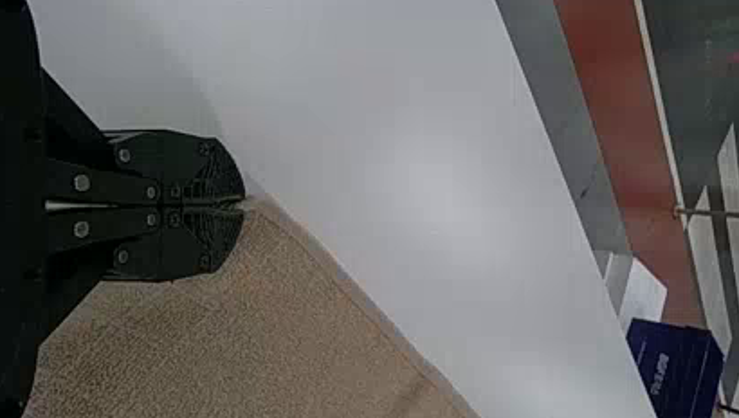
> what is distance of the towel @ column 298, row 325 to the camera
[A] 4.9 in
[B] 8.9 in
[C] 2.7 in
B
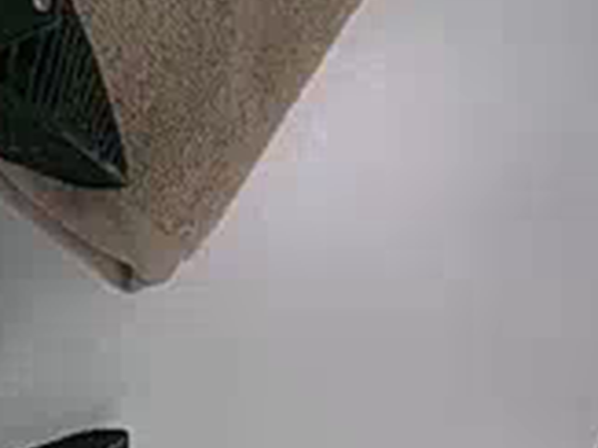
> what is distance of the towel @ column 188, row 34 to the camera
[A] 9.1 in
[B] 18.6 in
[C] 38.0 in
A
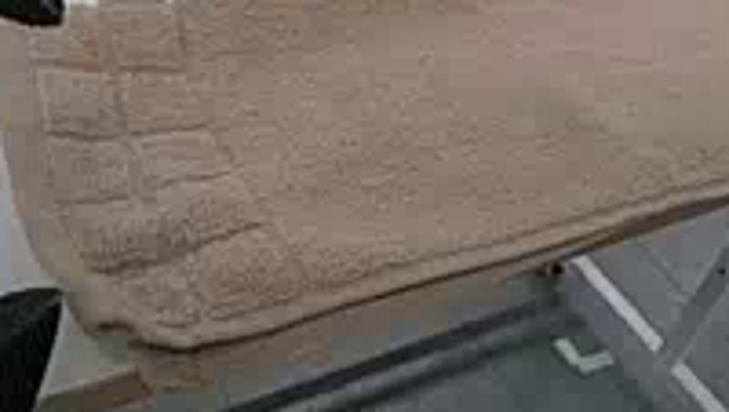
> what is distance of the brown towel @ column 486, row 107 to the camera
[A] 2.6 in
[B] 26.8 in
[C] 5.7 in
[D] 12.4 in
D
